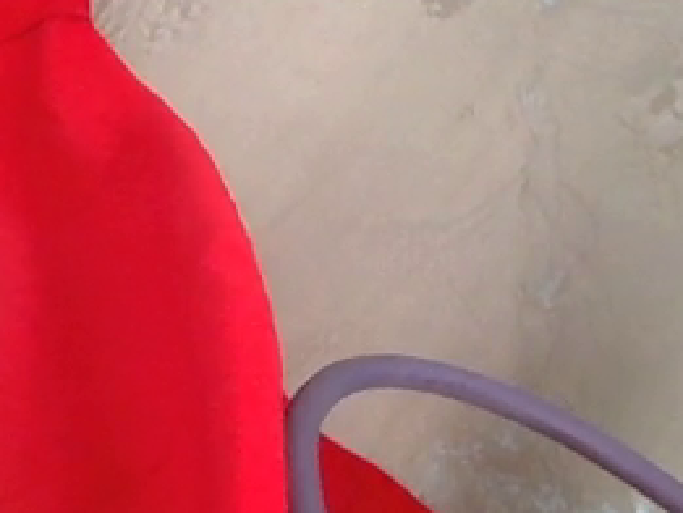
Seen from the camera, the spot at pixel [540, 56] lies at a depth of 0.516 meters.
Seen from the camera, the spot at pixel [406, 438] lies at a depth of 0.443 meters.
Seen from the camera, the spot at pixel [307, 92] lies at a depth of 0.499 meters.
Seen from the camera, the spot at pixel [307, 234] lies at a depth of 0.472 meters.
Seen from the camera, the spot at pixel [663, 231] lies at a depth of 0.487 meters.
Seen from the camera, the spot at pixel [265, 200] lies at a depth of 0.477 meters.
